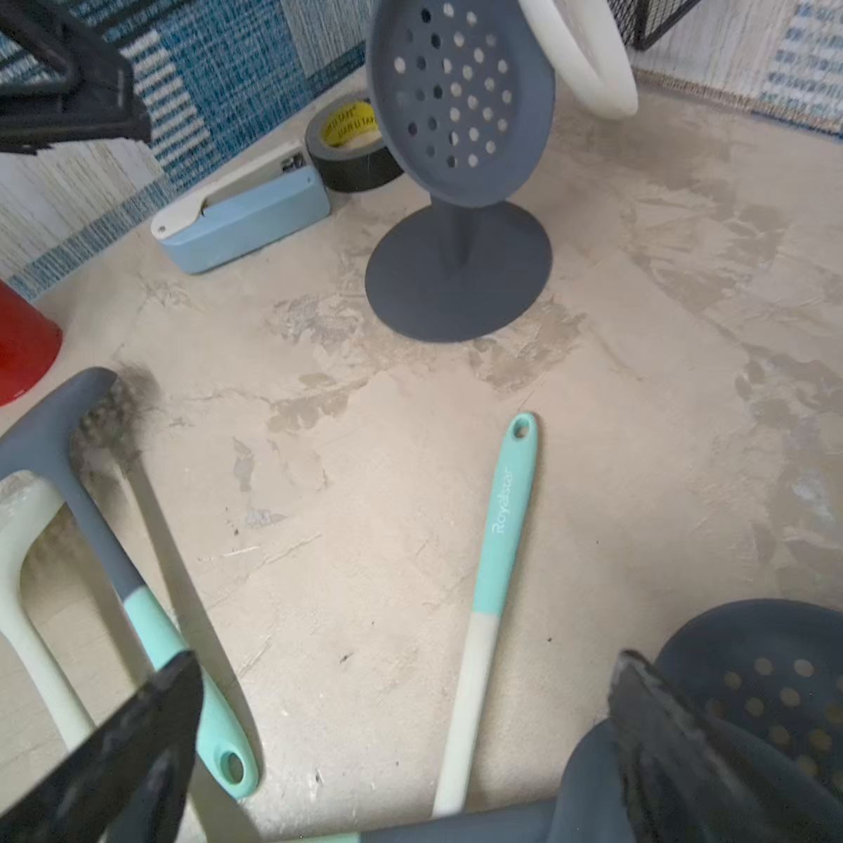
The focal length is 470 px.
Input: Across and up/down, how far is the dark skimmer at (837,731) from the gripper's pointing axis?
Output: 14.8 cm to the right, 7.6 cm down
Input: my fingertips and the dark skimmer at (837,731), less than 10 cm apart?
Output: no
